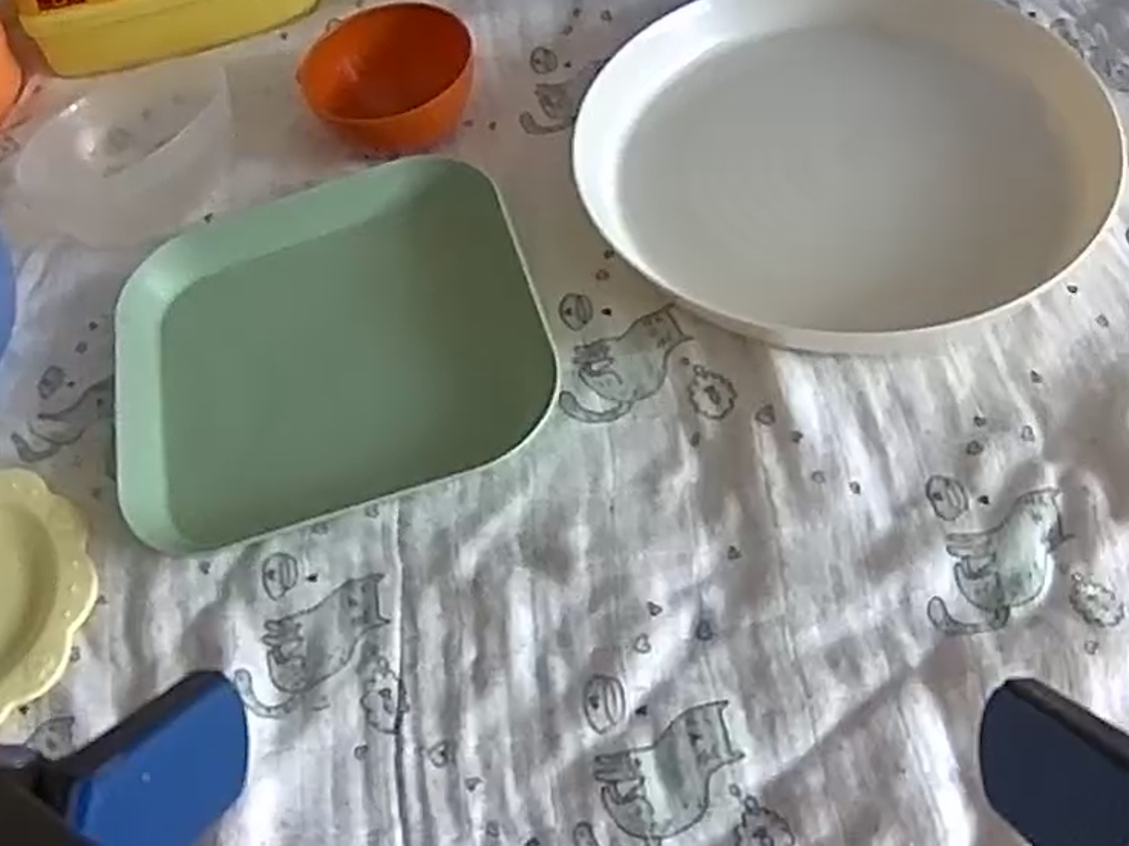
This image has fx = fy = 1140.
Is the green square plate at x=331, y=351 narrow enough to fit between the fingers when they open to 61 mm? no
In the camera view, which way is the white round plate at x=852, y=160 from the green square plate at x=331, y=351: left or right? right
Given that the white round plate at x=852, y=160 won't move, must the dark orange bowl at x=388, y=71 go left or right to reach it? right
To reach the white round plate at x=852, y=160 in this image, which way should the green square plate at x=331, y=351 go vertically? up
